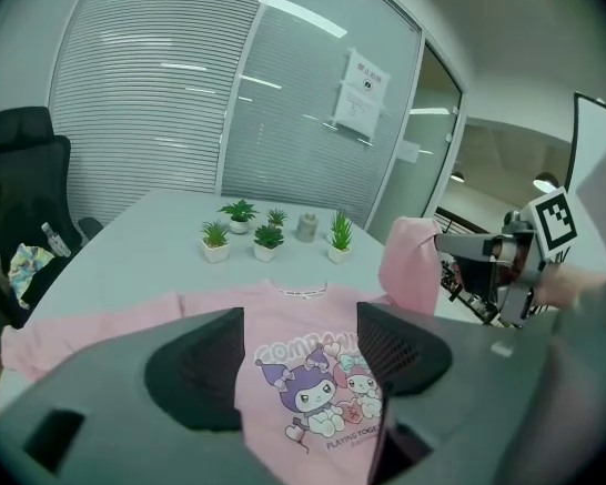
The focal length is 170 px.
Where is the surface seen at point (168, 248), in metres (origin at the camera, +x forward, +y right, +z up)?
(0.343, -0.328, -0.020)

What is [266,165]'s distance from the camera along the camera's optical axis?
81.3 centimetres

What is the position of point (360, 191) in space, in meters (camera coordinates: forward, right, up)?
(1.136, 0.413, 0.362)

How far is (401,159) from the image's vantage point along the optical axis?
4.778 ft

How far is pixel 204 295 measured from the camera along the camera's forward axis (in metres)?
0.268

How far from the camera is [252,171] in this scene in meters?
0.798

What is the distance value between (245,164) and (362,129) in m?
0.732

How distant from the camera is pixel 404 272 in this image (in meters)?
0.232

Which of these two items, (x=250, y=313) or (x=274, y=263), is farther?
(x=274, y=263)

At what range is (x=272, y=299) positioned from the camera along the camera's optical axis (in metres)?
0.310

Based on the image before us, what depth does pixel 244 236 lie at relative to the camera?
0.487 m

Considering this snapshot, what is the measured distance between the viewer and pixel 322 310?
321 millimetres

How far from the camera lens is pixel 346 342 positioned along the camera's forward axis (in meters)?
0.260

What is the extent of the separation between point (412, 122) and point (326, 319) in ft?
5.858

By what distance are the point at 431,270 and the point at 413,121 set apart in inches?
67.12

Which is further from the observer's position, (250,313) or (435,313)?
(435,313)

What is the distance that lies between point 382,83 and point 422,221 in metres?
1.136

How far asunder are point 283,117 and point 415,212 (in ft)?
5.712

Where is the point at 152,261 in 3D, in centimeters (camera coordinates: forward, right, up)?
(29.2, -32.6, -4.8)

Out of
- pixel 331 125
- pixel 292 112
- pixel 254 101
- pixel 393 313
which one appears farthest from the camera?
pixel 331 125

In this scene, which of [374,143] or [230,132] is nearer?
[230,132]

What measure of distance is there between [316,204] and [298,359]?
93.9 cm

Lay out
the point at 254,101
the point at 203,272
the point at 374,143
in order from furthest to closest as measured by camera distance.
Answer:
the point at 374,143, the point at 254,101, the point at 203,272
